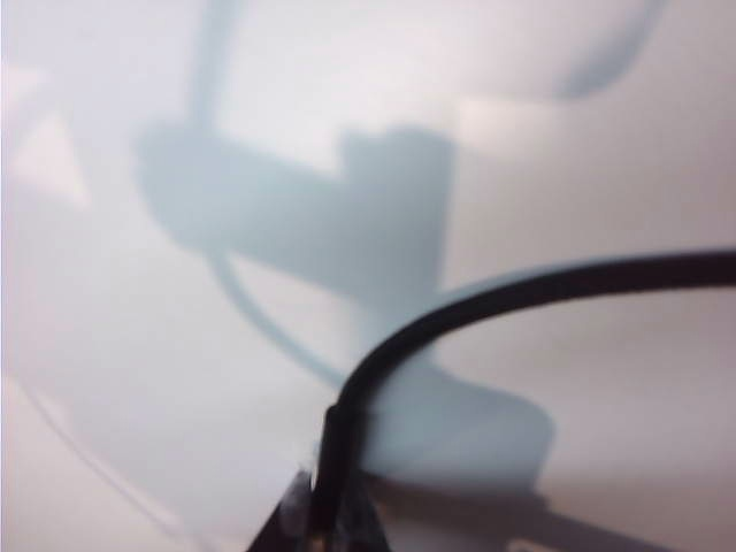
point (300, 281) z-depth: 3.1 inches.
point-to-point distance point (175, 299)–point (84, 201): 0.8 inches.
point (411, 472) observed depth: 3.9 inches.
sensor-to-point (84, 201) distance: 3.3 inches.
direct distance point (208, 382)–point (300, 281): 1.5 inches.
